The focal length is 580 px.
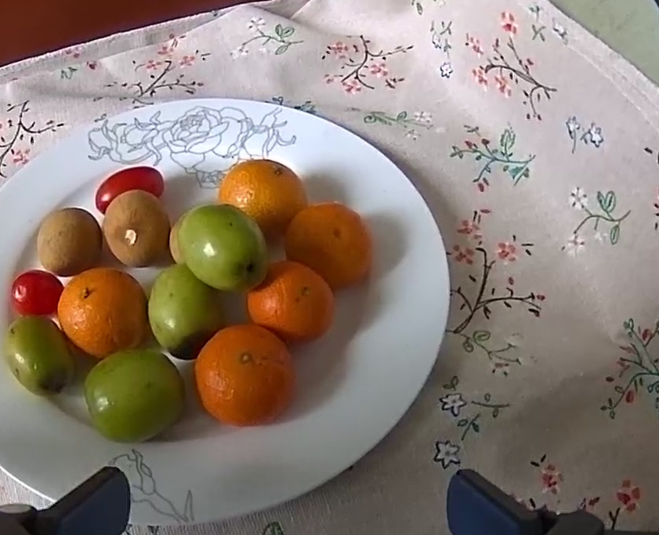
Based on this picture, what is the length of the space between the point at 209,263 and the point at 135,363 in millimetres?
39

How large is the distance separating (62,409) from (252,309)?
76 millimetres

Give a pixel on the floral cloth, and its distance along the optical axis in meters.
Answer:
(609,323), 0.221 meters

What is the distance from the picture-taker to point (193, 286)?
193 millimetres

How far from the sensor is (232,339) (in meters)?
0.180

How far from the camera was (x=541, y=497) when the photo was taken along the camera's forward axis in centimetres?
17.8

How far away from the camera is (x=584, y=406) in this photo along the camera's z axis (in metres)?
0.199

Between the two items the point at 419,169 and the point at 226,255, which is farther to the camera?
the point at 419,169

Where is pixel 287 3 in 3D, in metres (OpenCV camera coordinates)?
(-0.024, -0.168, 0.344)

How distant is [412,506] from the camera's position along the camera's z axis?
17.6 cm

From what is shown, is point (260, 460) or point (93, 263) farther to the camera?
point (93, 263)

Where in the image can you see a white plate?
[374,221]

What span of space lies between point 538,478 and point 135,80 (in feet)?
0.954

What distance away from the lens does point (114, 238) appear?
214 mm

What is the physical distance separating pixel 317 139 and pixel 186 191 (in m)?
0.065

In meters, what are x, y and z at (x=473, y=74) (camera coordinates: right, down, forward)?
(0.074, -0.101, 0.284)

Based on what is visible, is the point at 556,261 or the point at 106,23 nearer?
the point at 556,261

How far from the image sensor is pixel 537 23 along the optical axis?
21.8 cm

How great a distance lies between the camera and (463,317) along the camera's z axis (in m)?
0.225
